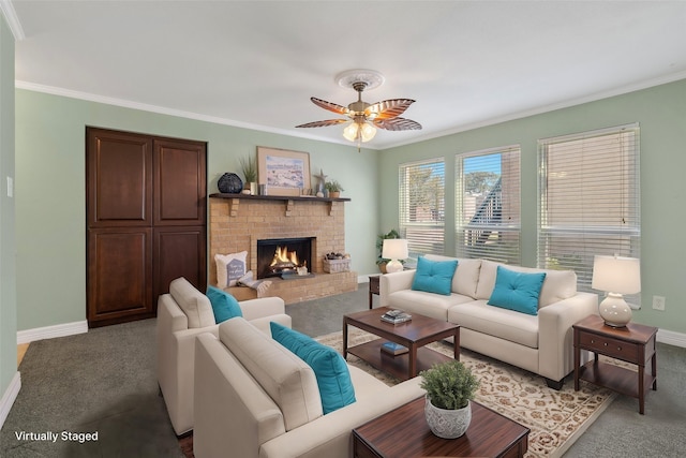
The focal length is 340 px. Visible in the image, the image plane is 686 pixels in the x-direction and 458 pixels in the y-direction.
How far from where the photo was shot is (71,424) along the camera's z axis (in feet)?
6.96

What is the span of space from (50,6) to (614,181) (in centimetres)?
528

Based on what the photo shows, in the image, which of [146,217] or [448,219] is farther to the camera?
[448,219]

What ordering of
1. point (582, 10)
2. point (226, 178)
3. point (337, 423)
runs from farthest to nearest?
point (226, 178) → point (582, 10) → point (337, 423)

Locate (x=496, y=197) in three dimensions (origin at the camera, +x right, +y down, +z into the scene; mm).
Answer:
(2215, -448, 4867)

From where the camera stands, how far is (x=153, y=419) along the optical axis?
7.09 ft

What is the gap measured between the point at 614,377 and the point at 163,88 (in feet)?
16.2

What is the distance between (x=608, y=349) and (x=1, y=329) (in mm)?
4137

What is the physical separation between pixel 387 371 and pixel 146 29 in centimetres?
319

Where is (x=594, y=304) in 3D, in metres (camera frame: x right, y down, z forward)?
(2.24, 0.67, 3.02)

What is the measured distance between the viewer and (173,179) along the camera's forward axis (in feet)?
14.7

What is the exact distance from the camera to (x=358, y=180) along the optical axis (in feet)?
21.3

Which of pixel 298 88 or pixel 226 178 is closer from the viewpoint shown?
pixel 298 88

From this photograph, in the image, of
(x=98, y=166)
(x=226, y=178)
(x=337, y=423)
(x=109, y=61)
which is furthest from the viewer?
(x=226, y=178)

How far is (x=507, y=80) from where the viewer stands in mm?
3477

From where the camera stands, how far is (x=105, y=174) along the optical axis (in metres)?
4.01

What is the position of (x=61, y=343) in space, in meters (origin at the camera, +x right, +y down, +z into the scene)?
(-2.91, 1.19, 3.49)

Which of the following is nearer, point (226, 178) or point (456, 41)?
point (456, 41)

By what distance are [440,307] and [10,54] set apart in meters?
4.08

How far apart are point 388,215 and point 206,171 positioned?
3.46 m

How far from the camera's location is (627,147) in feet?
12.0

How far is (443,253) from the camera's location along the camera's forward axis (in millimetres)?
5602

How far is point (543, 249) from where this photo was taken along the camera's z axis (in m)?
4.38
